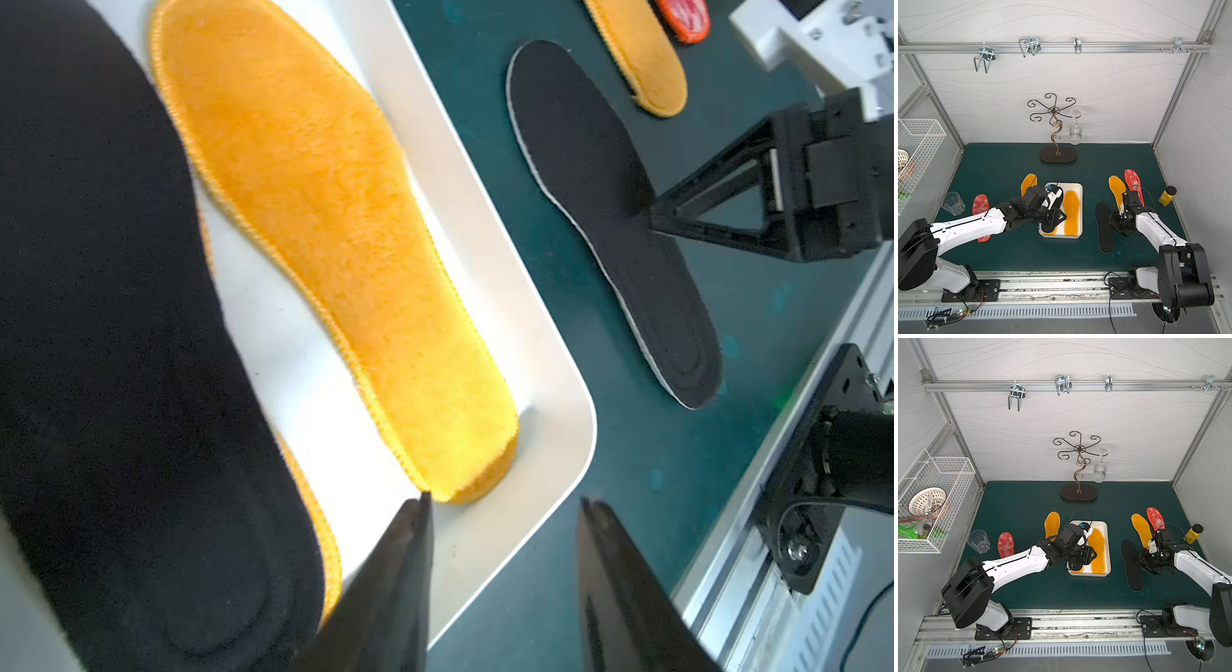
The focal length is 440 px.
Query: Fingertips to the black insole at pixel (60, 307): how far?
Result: 14.3 centimetres
